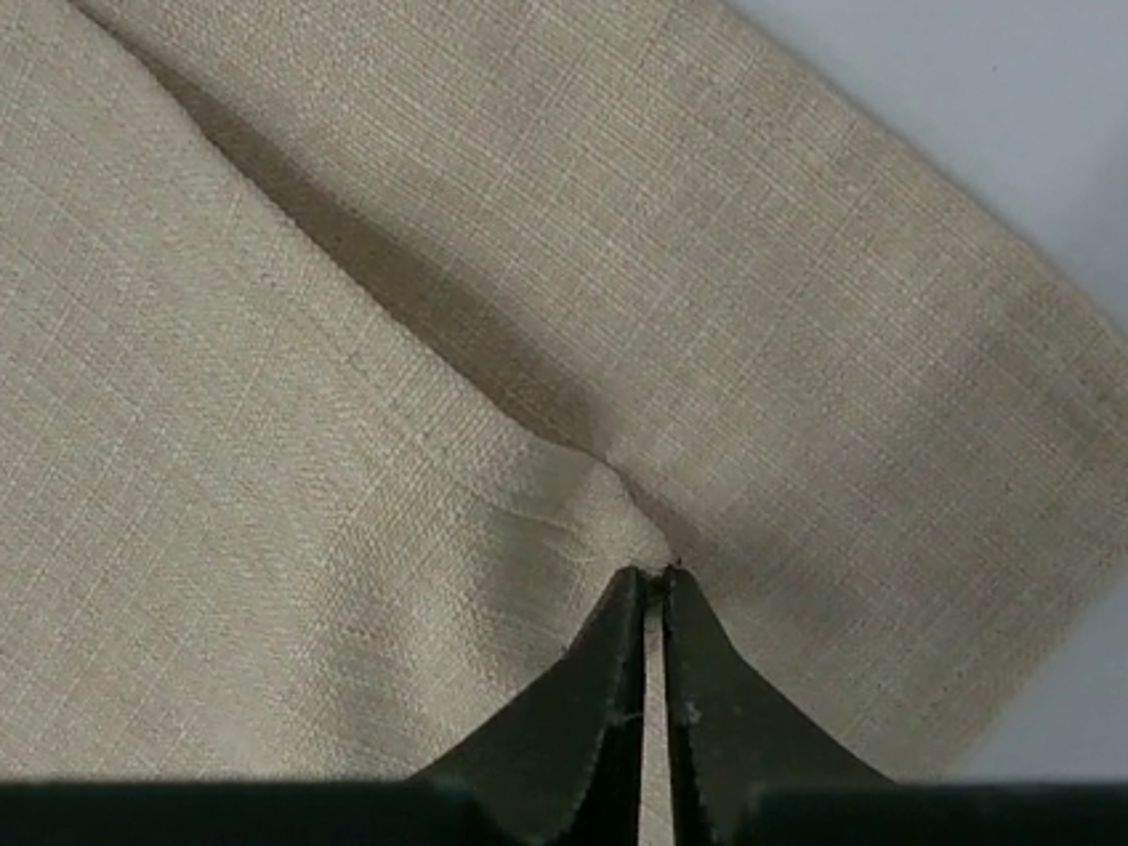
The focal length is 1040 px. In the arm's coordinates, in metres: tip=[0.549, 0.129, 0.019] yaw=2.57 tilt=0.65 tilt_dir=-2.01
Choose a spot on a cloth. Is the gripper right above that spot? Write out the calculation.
Cloth: pixel (174, 506)
Going straight down, the gripper lands at: (652, 576)
Gap right in the image ≈ -0.075 m
Gap up in the image ≈ 0.008 m
Image right, in the arm's axes = (cos(yaw), sin(yaw)) = (cos(2.57), sin(2.57)) = (-0.841, 0.541)
Image up, in the arm's axes = (-sin(yaw), cos(yaw)) = (-0.541, -0.841)
Move = gap right × image right + gap up × image up = -0.075 × (-0.841, 0.541) + 0.008 × (-0.541, -0.841) = (0.059, -0.047) m
Target = tip + move = (0.549, 0.129) + (0.059, -0.047) = (0.608, 0.082) m
Distance to move = √(0.059² + (-0.047)²) = 0.075 m
Lined up (within 0.02 m)? 0.075 ≥ 0.02, so no
